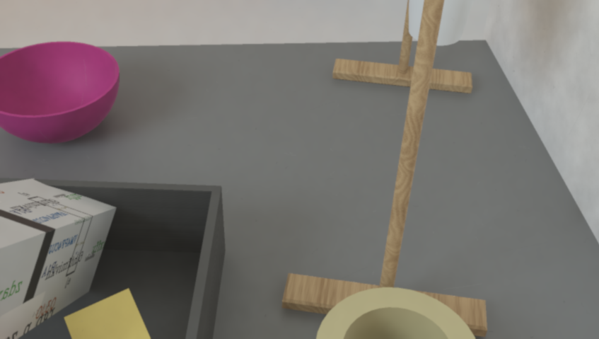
The distance between the lens and the point at 425,39 is 39 cm.
The distance between the lens and the point at 416,139 is 44 cm.
The distance between the lens and the point at 288,301 is 55 cm.
The distance between the lens and the bowl @ 56,90 is 76 cm.
The distance between the lens and the point at 283,290 is 57 cm.
The distance between the lens and the point at 434,289 is 57 cm.
